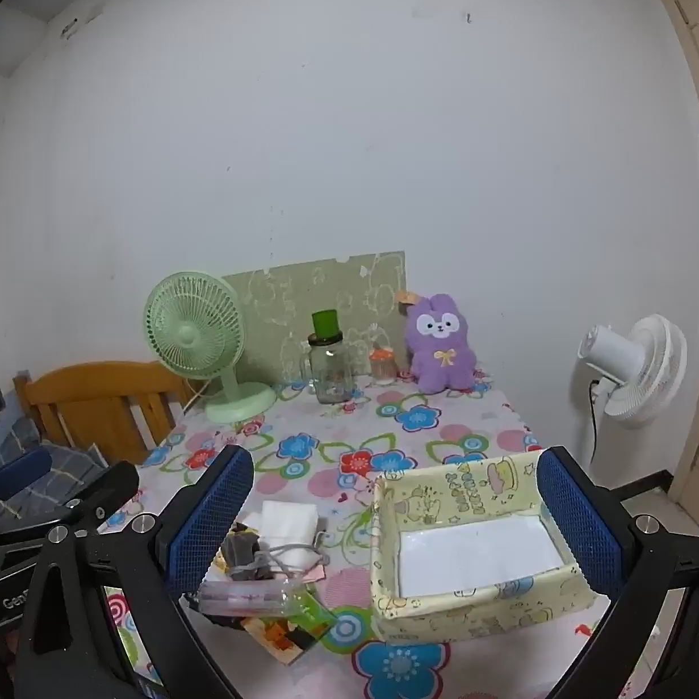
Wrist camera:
Suppose a fan blew on the white fan from the side that faces the centre of the picture. Which way would it get pushed, left or right?

Right.

If a line-scan sensor read this frame column by column starting from the right edge, which would it capture first, the white fan or the purple plush?

The white fan.

